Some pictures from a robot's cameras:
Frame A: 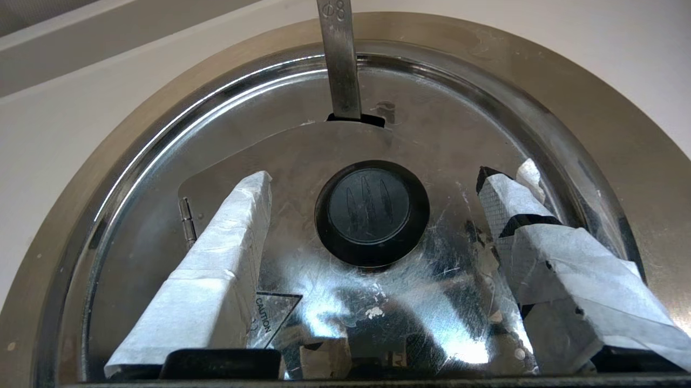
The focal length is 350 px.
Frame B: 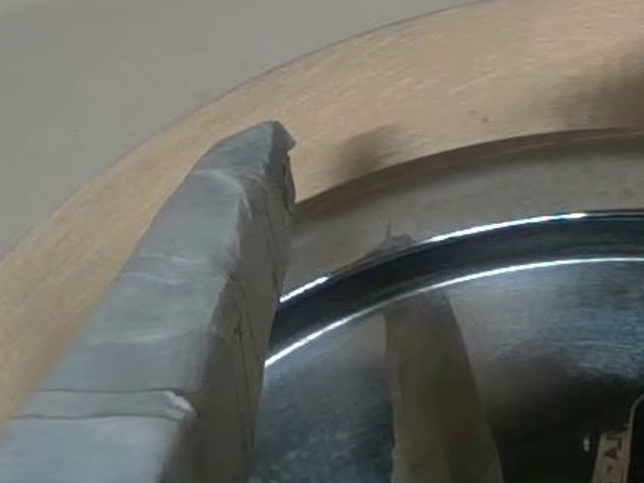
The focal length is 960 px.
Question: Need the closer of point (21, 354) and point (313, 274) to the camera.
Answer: point (313, 274)

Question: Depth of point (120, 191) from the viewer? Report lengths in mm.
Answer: 174

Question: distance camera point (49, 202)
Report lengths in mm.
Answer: 189

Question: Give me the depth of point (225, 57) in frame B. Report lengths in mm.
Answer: 180

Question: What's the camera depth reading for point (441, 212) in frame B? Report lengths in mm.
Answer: 118

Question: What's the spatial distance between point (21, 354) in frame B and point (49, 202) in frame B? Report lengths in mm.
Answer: 30

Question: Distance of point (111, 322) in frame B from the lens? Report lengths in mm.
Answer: 79

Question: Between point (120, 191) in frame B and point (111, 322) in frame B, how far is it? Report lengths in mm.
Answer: 98

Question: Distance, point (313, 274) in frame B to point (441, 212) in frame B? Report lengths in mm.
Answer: 18

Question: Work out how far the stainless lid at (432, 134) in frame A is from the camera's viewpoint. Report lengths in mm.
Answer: 166

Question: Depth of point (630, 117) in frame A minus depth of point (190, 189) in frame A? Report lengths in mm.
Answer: -38

